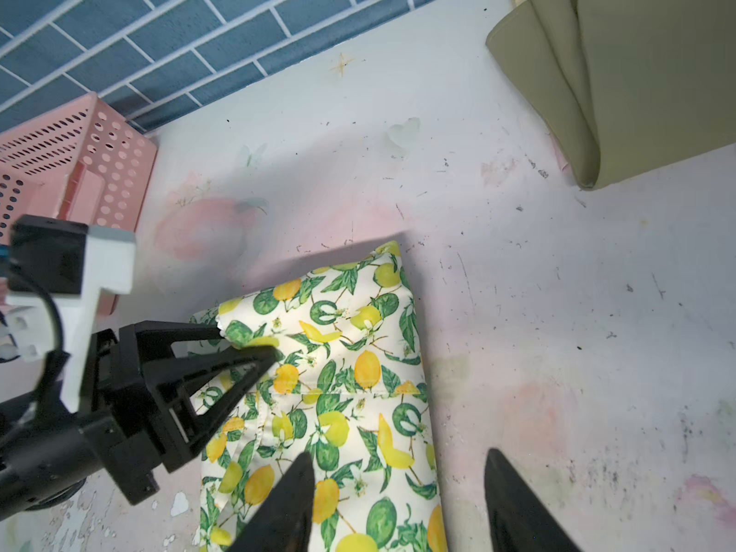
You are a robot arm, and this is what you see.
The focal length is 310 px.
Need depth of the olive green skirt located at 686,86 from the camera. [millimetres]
Roughly 166 millimetres
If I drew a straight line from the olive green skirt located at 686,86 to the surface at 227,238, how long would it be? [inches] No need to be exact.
Roughly 16 inches
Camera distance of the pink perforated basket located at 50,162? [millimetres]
Roughly 547 millimetres
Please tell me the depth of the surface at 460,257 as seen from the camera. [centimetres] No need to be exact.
Roughly 25 centimetres
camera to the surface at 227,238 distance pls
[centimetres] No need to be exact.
Roughly 37 centimetres
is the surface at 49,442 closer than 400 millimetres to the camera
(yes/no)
Yes
